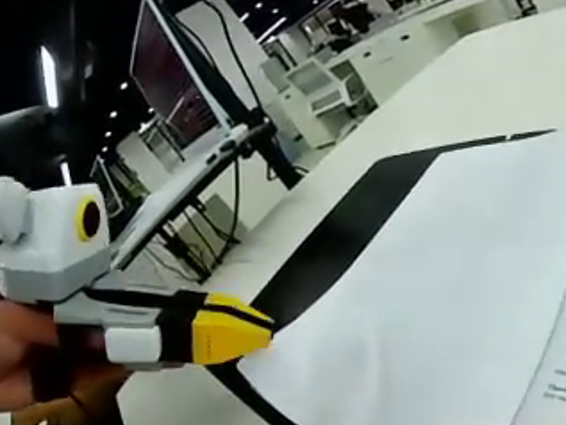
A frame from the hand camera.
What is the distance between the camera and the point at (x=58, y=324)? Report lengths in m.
around 0.19 metres
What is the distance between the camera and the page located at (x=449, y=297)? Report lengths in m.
around 0.20 metres
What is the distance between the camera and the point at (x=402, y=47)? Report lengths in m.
around 2.36 metres
